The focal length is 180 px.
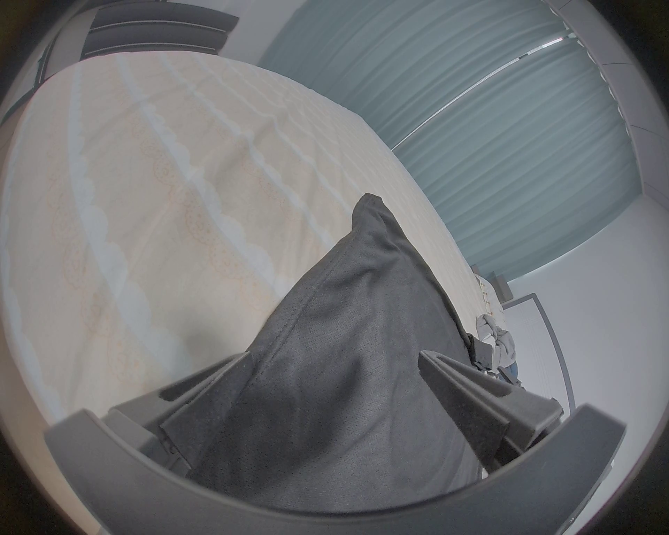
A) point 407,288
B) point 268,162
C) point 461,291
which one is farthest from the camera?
point 461,291

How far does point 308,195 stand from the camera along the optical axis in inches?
7.42

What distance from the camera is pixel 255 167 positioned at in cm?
15.3

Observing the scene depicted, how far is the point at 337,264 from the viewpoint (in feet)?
0.530

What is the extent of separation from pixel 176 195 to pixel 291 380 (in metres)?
0.139

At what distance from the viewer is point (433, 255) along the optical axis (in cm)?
45.4

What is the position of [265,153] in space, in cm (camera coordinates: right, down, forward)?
(-7.4, -12.5, 17.0)

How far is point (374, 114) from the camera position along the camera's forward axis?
3.878ft

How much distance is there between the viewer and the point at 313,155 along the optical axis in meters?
0.238

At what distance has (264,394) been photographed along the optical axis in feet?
0.269

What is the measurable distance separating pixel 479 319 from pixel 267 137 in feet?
2.744

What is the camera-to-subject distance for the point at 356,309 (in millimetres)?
154

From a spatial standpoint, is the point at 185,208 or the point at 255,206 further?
the point at 255,206

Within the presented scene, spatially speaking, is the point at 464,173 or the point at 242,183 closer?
the point at 242,183

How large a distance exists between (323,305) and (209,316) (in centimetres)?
7.7

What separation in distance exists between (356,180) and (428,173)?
1364 millimetres

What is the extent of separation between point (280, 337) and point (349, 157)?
0.368 meters

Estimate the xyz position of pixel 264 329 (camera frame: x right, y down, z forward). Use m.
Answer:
(-0.041, 0.037, 0.100)

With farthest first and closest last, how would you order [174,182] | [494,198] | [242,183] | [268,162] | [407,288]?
[494,198]
[407,288]
[268,162]
[242,183]
[174,182]

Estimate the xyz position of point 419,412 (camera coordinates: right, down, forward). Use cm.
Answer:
(9.3, 15.6, 15.2)

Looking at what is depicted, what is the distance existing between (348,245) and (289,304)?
3.74 inches

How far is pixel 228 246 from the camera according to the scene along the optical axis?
0.108 meters

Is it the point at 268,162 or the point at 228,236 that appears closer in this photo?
the point at 228,236
